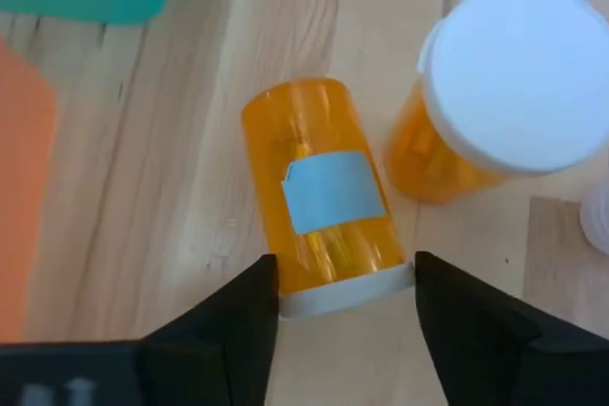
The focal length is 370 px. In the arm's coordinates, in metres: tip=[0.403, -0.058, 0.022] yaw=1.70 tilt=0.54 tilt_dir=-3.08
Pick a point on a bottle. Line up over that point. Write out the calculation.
Bottle: at (344, 266)
Going straight down, the gripper lands at: (345, 270)
Gap right in the image: about -0.001 m
Gap up in the image: about 0.000 m
Image right, in the arm's axes = (cos(yaw), sin(yaw)) = (cos(1.70), sin(1.70)) = (-0.129, 0.992)
Image up, in the arm's axes = (-sin(yaw), cos(yaw)) = (-0.992, -0.129)
Move = gap right * image right + gap up * image up = -0.001 * (-0.129, 0.992) + 0.000 * (-0.992, -0.129) = (0.000, -0.001) m
Goal = tip + move = (0.403, -0.058) + (0.000, -0.001) = (0.403, -0.059) m
Distance to move = sqrt(0.000^2 + (-0.001)^2) = 0.001 m
Already lined up (within 0.02 m)? 0.001 < 0.02, so yes
